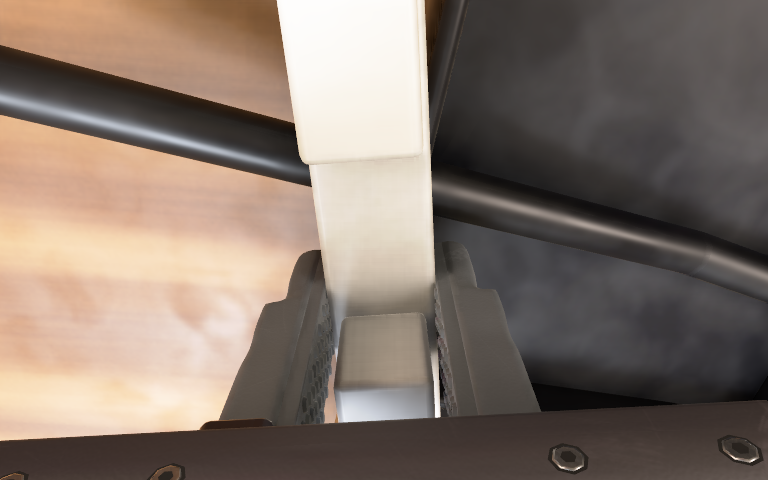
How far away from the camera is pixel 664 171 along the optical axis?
17.4 centimetres

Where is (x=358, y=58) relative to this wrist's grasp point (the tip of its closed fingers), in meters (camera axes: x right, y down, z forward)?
(-0.004, -0.040, -0.076)

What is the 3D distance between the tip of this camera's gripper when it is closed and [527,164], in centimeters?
5.7

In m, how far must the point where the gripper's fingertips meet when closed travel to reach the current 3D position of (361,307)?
0.025

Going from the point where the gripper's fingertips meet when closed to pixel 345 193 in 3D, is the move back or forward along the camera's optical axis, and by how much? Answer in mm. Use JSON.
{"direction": "back", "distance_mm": 37}

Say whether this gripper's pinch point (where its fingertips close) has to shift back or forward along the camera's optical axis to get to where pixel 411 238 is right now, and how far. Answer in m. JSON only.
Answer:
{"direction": "back", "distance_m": 0.032}

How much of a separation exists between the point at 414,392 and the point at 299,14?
0.078 meters

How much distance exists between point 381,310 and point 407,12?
77mm

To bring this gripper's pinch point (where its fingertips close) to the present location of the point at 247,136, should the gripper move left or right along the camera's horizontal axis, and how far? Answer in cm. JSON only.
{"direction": "left", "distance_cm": 3.3}

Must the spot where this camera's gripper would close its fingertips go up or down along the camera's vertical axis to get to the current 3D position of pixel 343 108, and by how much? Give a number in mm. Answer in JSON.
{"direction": "up", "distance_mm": 33}

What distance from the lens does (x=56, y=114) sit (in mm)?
121

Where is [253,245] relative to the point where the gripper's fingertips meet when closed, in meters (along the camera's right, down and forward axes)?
(-0.045, -0.009, 0.024)

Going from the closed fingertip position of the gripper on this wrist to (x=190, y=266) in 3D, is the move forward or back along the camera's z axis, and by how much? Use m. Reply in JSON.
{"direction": "forward", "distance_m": 0.027}

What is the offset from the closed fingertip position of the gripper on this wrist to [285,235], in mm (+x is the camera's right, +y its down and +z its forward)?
(-34, -12, 22)

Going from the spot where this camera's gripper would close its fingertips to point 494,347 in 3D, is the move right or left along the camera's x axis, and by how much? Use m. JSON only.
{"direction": "right", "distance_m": 0.022}

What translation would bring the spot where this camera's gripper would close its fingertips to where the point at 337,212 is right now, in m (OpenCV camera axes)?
(-0.011, -0.017, -0.035)

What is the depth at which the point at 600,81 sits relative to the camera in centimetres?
16.1

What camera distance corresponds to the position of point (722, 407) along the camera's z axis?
0.073 m

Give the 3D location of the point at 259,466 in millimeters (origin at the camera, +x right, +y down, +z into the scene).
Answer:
(-16, 29, 70)

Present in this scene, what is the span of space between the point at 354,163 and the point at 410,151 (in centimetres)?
3.1
